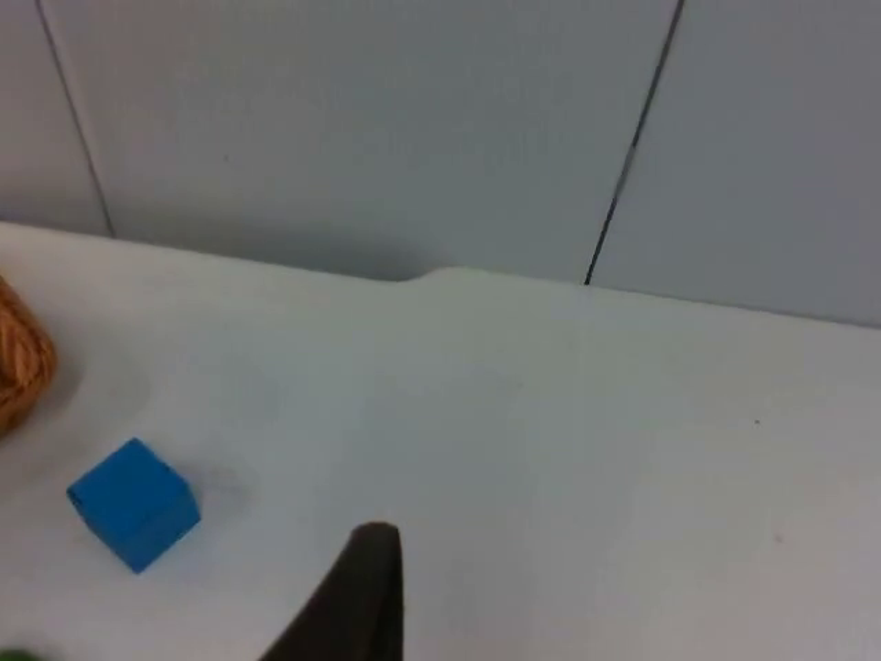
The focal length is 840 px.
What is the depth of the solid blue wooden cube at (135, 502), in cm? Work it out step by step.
Physical size ≈ 6.6 cm
Endpoints: (101, 462), (172, 544)
Apparent size = √((172 − 101)² + (544 − 462)²) = 108 px
Distance from the camera = focal length × physical size / apparent size = 840 × 6.6 / 108 = 51.3 cm
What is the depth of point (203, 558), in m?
0.517
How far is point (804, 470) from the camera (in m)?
0.593
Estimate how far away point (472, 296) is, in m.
0.667
